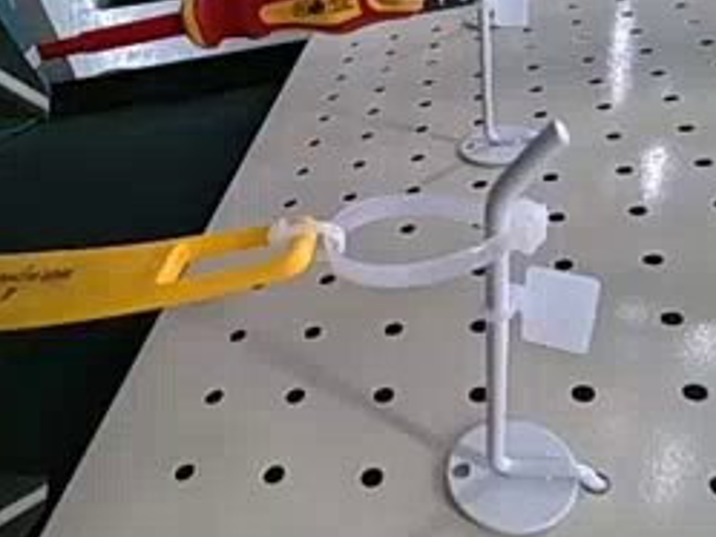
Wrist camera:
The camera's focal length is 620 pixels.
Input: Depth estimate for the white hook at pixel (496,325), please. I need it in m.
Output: ~0.121 metres
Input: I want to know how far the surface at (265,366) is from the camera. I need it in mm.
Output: ~211 millimetres
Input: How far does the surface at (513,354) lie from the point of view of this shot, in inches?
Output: ~7.6 inches
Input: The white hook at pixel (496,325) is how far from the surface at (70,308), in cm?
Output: ~8.2 centimetres
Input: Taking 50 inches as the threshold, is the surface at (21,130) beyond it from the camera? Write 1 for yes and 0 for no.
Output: 0
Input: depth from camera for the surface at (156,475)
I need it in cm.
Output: ~18.3 centimetres
